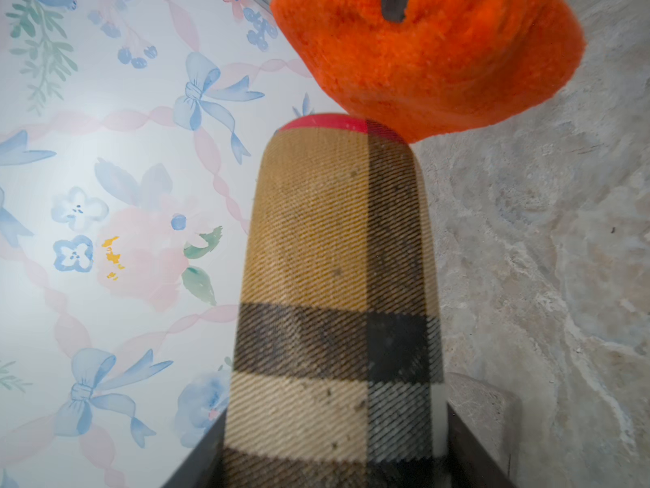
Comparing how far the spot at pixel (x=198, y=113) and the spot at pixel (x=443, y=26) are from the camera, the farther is the spot at pixel (x=198, y=113).
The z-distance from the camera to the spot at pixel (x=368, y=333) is 2.5 in.
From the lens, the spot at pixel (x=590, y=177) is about 9.8 in away.
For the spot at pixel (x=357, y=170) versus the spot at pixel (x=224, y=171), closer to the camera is the spot at pixel (x=357, y=170).
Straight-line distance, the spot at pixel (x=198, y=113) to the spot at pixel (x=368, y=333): 24.9 in.
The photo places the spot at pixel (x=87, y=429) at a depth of 20.0 in.
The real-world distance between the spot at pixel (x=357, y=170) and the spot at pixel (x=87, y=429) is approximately 27.4 in.
